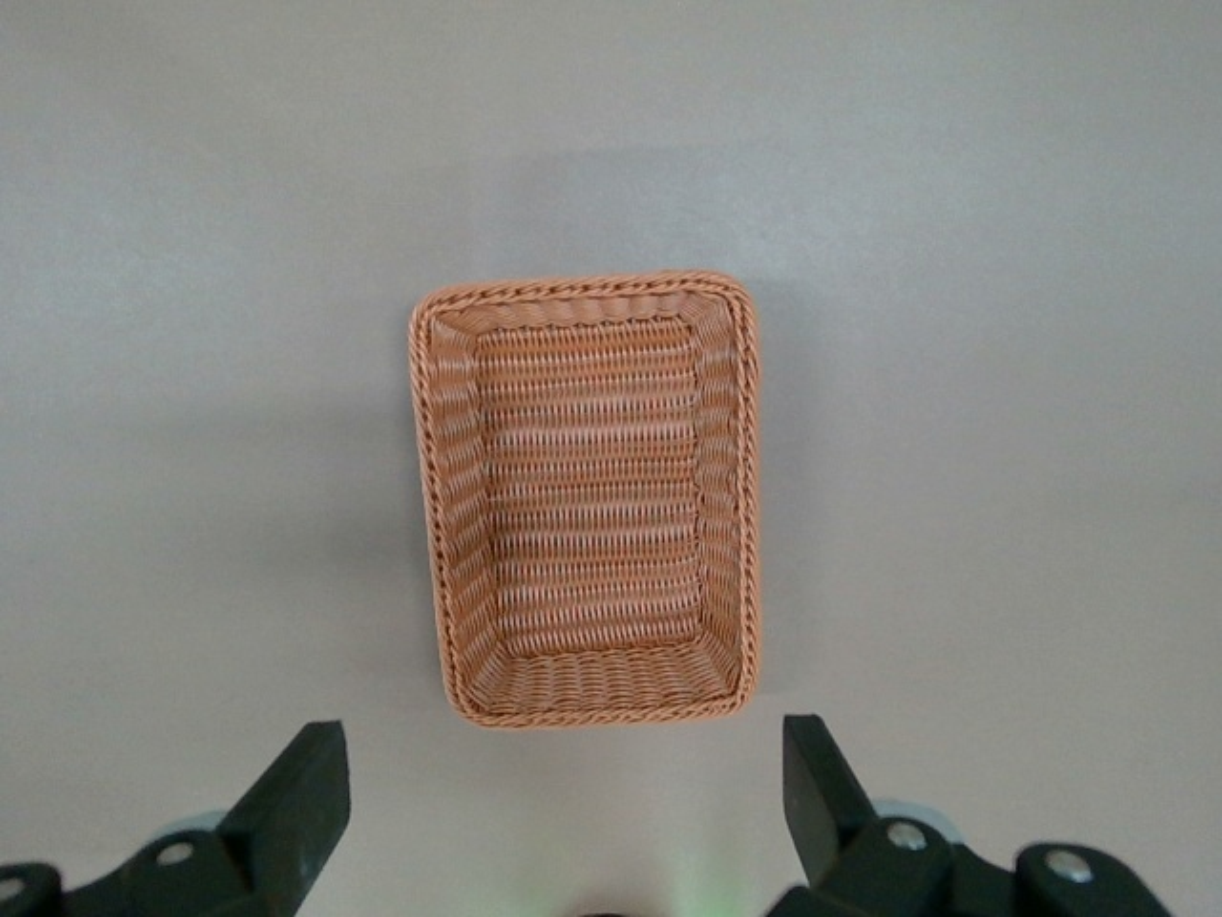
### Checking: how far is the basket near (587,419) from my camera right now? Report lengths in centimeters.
58.4 centimeters.

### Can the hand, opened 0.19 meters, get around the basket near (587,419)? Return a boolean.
False

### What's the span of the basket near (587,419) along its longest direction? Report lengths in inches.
13.3 inches.

